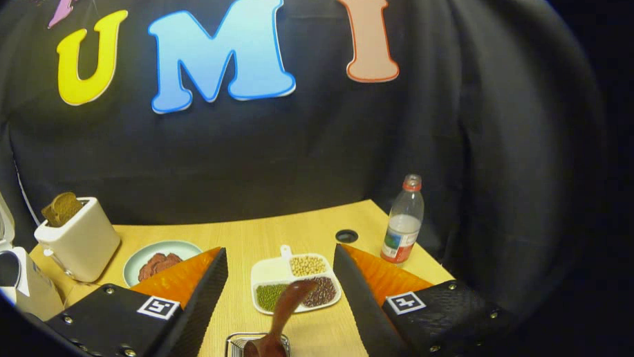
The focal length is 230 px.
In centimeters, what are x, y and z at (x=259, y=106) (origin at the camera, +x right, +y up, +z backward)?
(-11.8, 17.3, -43.1)

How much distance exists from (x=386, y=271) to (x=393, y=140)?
0.50 meters

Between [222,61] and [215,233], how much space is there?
1.503ft

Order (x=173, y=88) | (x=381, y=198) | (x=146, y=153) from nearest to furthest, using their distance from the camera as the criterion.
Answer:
1. (x=173, y=88)
2. (x=146, y=153)
3. (x=381, y=198)

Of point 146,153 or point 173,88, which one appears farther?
point 146,153

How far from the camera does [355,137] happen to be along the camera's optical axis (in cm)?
52.2

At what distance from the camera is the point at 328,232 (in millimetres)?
510

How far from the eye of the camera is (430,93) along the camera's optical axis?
510 mm

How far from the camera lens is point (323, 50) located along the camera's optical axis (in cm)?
41.0

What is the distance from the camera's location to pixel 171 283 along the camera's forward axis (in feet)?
0.28

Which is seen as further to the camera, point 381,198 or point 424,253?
point 381,198

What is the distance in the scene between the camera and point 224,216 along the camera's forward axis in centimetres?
53.2

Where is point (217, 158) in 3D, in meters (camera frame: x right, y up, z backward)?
(-0.223, 0.050, -0.459)

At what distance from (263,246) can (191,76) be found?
45.3cm

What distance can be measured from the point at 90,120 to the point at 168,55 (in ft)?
0.98

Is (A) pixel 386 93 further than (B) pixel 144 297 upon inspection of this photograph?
Yes

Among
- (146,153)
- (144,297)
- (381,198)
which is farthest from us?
(381,198)

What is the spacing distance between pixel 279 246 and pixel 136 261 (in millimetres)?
335

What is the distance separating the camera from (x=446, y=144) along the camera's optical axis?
56.4cm

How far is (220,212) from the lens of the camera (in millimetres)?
522

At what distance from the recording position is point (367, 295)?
0.09 metres

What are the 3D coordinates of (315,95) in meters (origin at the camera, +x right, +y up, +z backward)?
(0.002, 0.203, -0.449)

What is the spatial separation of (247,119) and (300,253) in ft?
1.13
